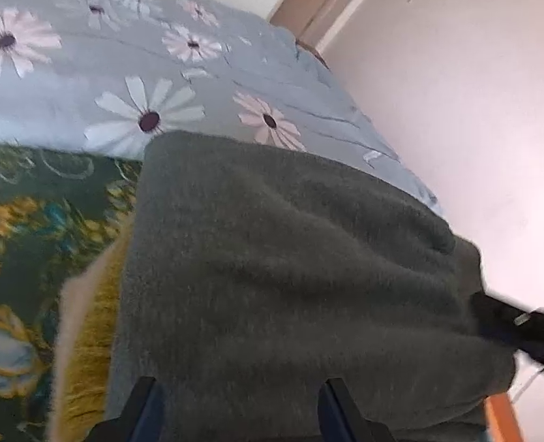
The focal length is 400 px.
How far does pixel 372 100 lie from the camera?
2769 mm

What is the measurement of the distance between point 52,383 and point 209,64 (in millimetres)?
669

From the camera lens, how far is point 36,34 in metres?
0.54

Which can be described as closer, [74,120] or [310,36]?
[74,120]

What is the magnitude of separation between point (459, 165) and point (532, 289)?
82.1 centimetres

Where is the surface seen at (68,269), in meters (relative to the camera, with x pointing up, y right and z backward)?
(-0.045, -0.207, -0.373)

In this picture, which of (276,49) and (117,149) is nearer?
(117,149)

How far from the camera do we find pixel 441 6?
229.4cm

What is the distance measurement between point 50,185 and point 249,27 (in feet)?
3.19

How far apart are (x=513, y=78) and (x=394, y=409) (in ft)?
7.64

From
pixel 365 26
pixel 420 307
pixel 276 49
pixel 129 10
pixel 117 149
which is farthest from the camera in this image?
pixel 365 26

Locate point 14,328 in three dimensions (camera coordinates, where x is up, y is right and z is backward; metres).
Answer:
(-0.091, -0.232, -0.301)

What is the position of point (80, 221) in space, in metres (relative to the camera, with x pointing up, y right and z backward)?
(0.004, -0.217, -0.424)

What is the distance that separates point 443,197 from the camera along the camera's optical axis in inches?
88.55

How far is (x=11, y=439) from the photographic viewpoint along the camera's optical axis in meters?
0.23

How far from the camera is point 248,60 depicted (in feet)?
3.01

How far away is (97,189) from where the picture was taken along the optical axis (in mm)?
468

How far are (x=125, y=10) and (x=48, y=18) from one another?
0.771 feet

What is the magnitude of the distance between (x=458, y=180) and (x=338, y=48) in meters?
1.59

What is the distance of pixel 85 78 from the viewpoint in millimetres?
518

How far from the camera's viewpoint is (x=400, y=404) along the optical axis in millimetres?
179

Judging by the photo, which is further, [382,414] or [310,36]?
[310,36]

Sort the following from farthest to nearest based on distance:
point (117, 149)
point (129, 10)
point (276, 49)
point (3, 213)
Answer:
point (276, 49)
point (129, 10)
point (117, 149)
point (3, 213)
